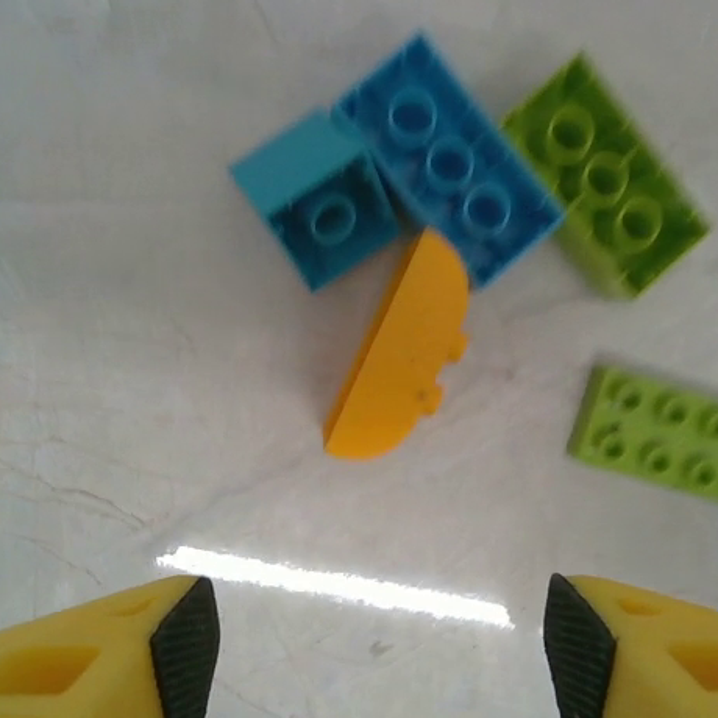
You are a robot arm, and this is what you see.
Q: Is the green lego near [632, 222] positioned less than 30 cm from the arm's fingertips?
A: Yes.
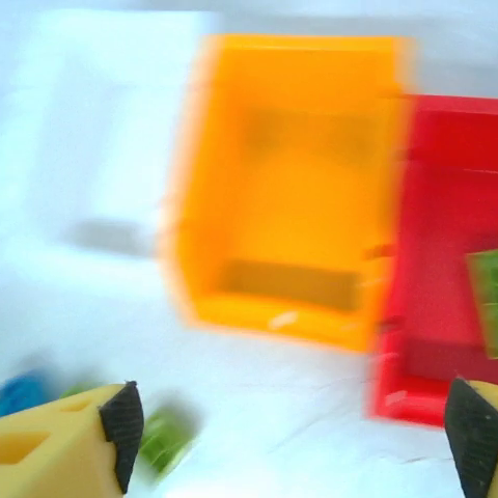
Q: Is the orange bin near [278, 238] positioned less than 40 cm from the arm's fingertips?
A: Yes.
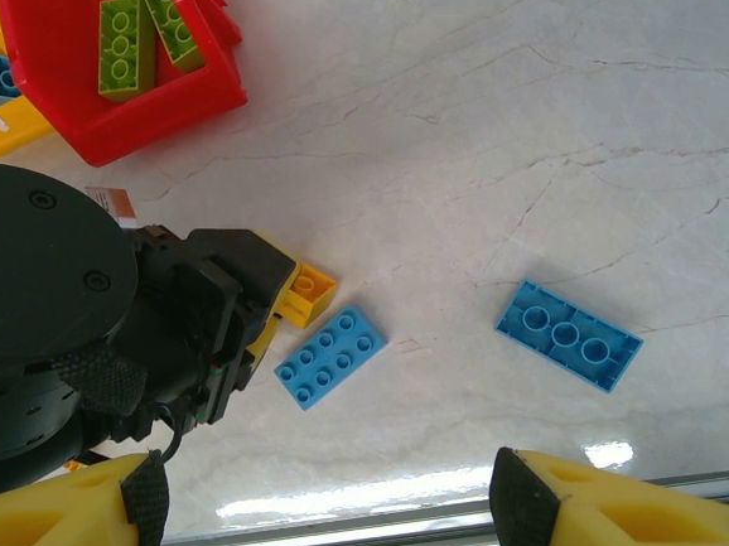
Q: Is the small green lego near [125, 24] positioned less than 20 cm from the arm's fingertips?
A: No.
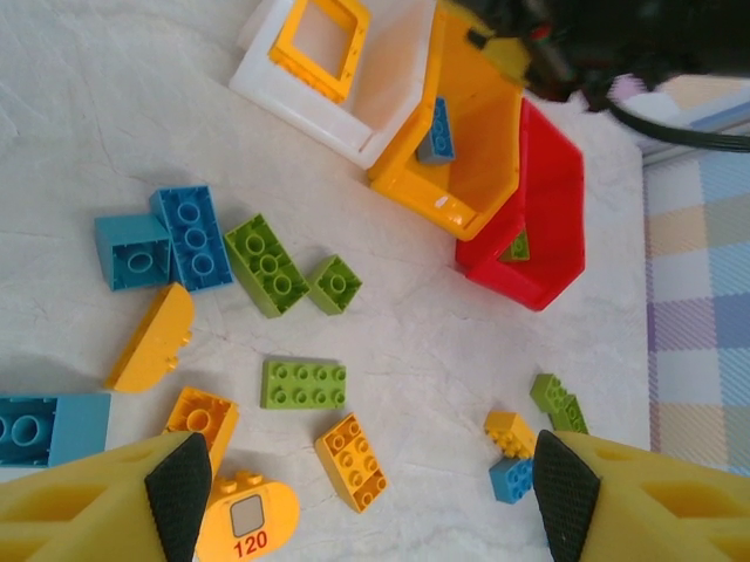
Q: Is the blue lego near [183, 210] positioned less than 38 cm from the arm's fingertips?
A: Yes.
